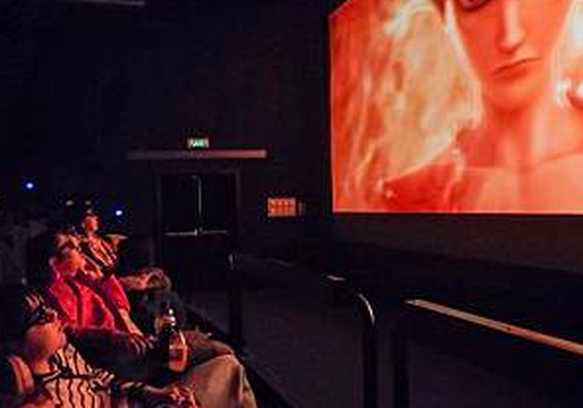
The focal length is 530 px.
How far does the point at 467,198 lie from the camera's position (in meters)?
3.82

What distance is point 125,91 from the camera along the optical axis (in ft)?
18.8

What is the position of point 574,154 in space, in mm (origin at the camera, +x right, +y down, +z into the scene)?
(1409, -259, 3061)

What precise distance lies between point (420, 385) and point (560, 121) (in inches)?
62.1

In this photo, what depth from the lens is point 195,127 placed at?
6.06m

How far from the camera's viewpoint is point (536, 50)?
3236 mm

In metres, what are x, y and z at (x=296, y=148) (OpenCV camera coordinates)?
(-0.01, -0.67, 6.55)

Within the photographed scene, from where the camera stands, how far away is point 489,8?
11.8 ft

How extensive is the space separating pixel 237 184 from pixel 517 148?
11.2ft

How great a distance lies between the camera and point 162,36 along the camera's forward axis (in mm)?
5838

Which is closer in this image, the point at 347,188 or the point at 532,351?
the point at 532,351

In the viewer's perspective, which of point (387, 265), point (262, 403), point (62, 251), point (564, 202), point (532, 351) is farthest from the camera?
point (387, 265)

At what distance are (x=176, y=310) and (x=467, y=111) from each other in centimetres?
231

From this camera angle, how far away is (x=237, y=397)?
189 centimetres

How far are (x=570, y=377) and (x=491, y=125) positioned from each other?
2683mm

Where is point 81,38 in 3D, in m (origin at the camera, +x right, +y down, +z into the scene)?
(-2.32, -1.81, 5.49)

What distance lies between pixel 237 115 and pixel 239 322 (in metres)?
3.49

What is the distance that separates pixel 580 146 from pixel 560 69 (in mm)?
424

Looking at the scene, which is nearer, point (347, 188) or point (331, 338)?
point (331, 338)

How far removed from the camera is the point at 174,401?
1.10 m

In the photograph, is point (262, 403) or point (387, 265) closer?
point (262, 403)

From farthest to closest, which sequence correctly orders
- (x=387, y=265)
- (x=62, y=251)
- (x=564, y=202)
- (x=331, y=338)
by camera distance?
(x=387, y=265) → (x=331, y=338) → (x=564, y=202) → (x=62, y=251)

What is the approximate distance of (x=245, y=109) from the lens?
6.32 m
